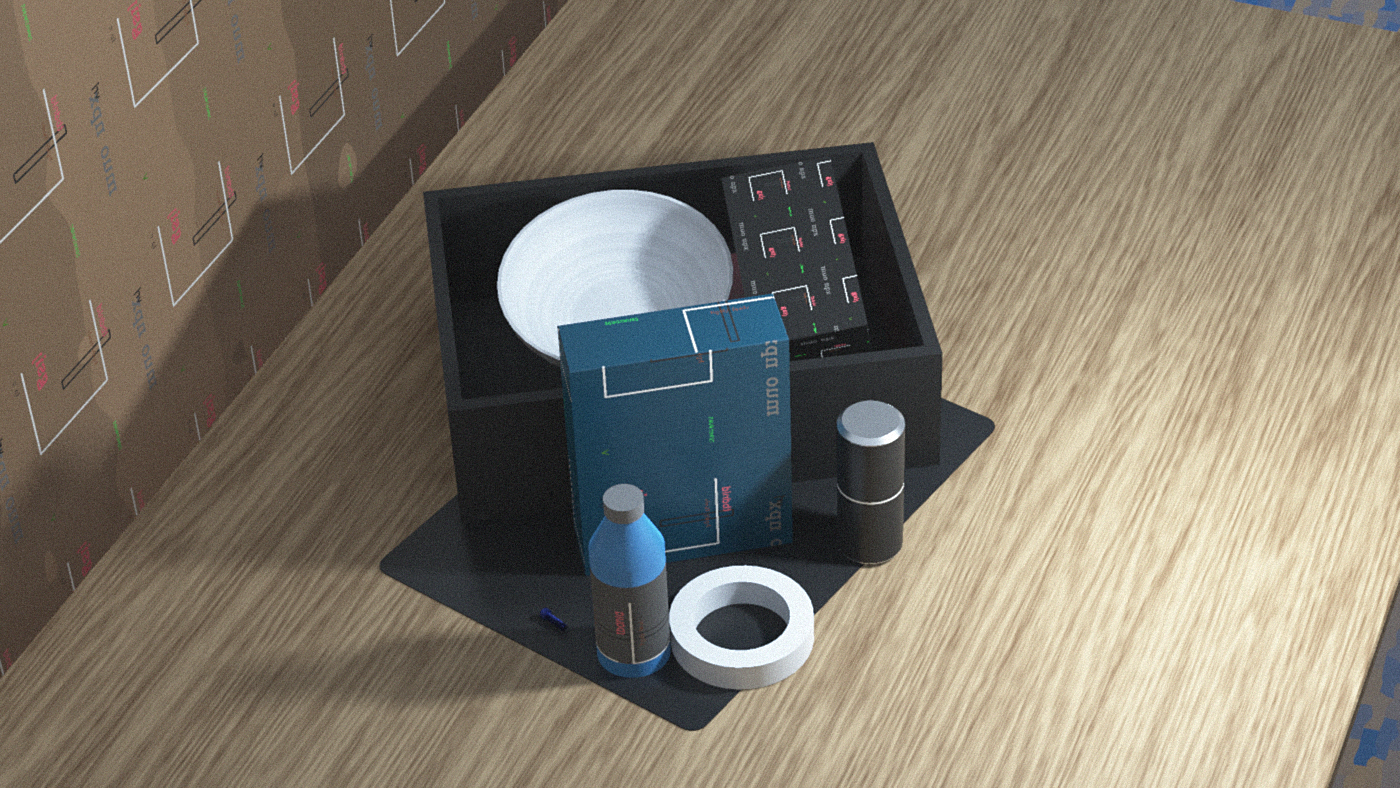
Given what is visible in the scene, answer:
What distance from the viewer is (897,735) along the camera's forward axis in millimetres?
2146

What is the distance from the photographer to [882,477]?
87.51 inches

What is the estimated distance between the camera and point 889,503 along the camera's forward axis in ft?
7.363

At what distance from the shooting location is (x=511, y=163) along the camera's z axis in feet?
8.951

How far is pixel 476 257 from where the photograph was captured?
253.0 centimetres

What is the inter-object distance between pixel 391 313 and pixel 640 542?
524 millimetres

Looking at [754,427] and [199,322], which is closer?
[754,427]

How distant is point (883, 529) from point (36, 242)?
71.8 cm

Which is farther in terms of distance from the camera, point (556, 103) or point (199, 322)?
point (556, 103)

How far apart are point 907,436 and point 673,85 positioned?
613mm

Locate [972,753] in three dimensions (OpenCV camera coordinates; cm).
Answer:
(20.3, 26.8, 212.9)

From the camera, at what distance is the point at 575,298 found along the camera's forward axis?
2421 millimetres

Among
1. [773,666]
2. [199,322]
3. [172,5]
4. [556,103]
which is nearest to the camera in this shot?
[773,666]

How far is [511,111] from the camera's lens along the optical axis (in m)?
2.795

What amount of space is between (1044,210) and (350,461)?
69.6cm

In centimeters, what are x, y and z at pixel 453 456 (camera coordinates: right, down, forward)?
(-19.8, 5.0, 229.5)

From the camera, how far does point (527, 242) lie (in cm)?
241.4

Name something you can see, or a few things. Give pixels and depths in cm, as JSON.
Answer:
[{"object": "box", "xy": [683, 423], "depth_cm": 220.4}, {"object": "bolt", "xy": [552, 619], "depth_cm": 224.1}]
